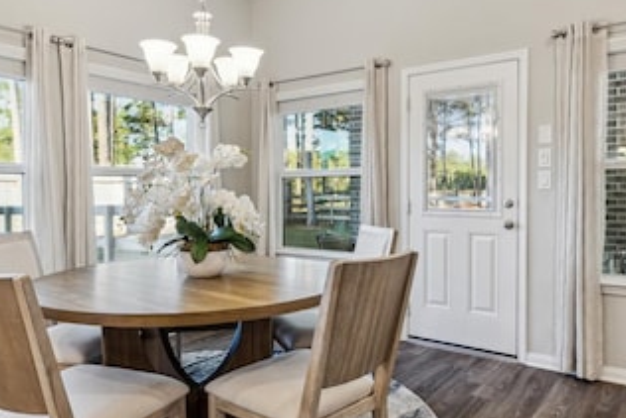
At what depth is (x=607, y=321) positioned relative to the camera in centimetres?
308

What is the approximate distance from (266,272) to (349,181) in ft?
6.62

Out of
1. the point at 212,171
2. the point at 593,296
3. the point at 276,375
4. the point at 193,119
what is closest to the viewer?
the point at 276,375

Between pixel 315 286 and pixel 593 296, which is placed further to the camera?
pixel 593 296

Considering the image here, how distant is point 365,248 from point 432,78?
1.66 metres

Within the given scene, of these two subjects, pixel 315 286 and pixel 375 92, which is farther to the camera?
pixel 375 92

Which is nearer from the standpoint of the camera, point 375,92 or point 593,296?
point 593,296

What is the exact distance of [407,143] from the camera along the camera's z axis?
383 cm

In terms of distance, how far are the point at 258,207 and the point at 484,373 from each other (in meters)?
2.23

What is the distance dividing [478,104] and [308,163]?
5.05ft

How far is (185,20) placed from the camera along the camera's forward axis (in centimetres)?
403

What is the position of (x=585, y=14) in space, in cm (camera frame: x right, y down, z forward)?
(163, -117, 307)

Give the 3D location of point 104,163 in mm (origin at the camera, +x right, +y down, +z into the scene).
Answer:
(-1495, -332, 3696)

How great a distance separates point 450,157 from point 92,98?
256 centimetres

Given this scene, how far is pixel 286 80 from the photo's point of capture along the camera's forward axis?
4431 mm

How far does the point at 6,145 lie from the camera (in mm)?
3147

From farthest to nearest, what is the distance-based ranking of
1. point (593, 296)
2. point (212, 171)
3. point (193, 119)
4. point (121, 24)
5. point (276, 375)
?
1. point (193, 119)
2. point (121, 24)
3. point (593, 296)
4. point (212, 171)
5. point (276, 375)

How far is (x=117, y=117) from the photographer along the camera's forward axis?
12.4 ft

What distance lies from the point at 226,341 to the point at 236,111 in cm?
199

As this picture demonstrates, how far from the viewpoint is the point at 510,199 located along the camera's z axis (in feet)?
11.2

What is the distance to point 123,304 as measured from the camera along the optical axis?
179 centimetres

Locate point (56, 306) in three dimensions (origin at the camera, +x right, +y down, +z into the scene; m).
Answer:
(-0.86, 0.32, 1.74)

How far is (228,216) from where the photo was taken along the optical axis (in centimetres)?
224
